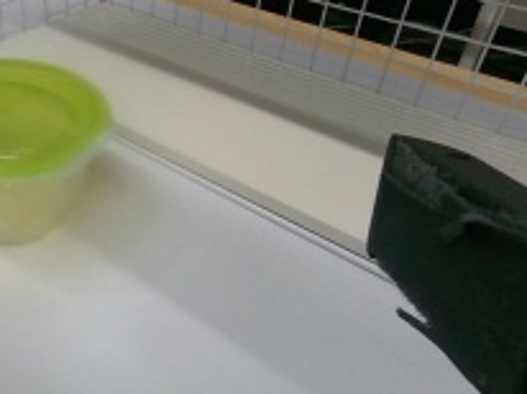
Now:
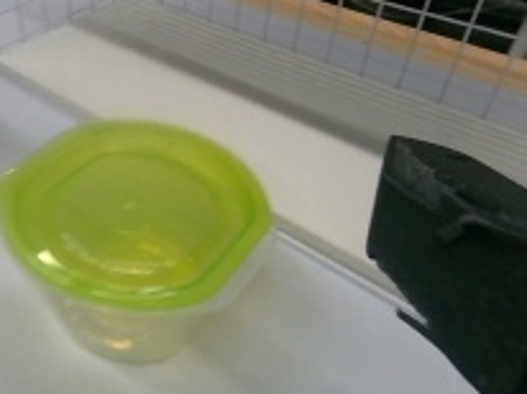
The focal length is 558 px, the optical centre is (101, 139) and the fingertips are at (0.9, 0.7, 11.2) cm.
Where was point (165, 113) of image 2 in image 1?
[134, 102]
